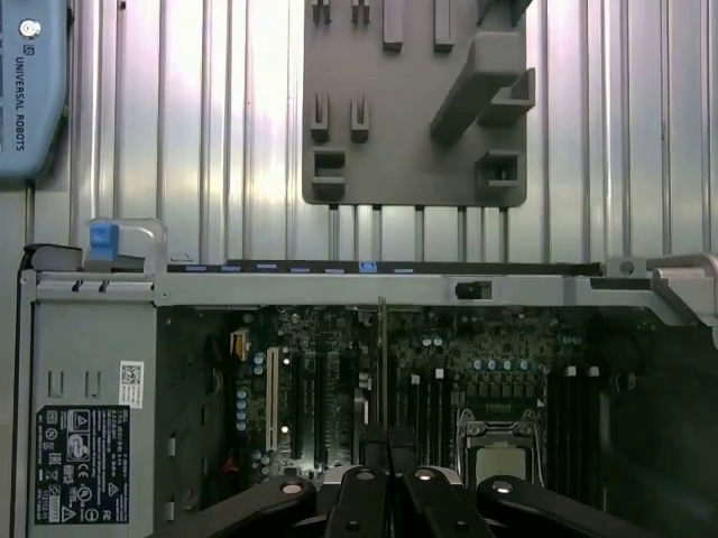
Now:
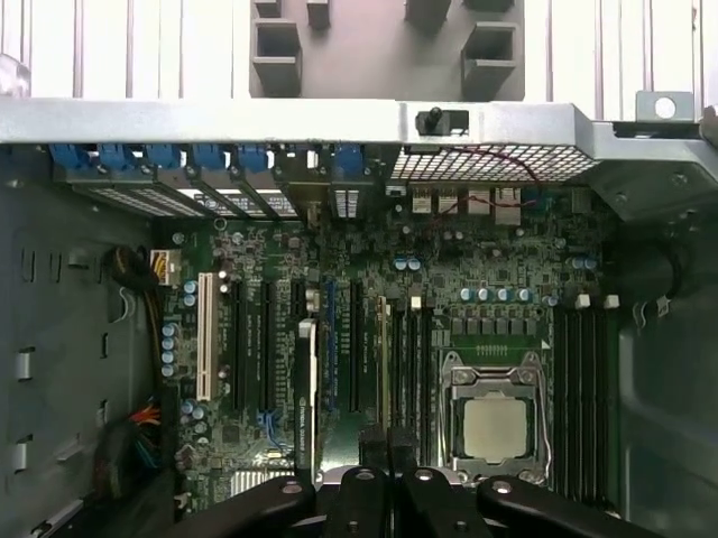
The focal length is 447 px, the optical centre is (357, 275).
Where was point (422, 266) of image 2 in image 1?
[443, 341]
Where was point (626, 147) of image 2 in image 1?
[599, 296]
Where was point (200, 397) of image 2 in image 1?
[268, 448]
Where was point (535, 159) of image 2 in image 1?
hidden
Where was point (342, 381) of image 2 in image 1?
hidden
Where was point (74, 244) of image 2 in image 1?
[191, 348]
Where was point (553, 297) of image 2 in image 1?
[547, 366]
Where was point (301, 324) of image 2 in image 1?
[355, 398]
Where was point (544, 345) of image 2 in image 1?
[540, 404]
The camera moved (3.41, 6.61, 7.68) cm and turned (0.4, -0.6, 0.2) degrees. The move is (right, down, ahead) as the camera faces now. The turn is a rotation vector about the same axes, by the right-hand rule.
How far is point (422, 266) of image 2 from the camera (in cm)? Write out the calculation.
Match in image 1: (443, 341)
Lens distortion: small
Corrected for the turn = (443, 341) rotated by (-0.4, 0.6, -0.2) degrees = (448, 344)
Shift in y = 344 − 266 = 78 px
Pixels from centre = 344 − 275 = 69 px
Depth = (focal length × move down − pixels from centre × move ahead) ÷ shift = (447 × 6.61 − 69 × 7.68) ÷ 78 = (2954.67 − 529.92) ÷ 78 = 2424.75 ÷ 78 = 31.1 cm
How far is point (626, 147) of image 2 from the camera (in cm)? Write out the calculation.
Match in image 1: (599, 296)
Lens distortion: small
Corrected for the turn = (599, 296) rotated by (-0.4, 0.6, -0.2) degrees = (605, 298)
Shift in y = 298 − 147 = 151 px
Pixels from centre = 298 − 275 = 23 px
Depth = (focal length × move down − pixels from centre × move ahead) ÷ shift = (447 × 6.61 − 23 × 7.68) ÷ 151 = (2954.67 − 176.64) ÷ 151 = 2778.03 ÷ 151 = 18.4 cm
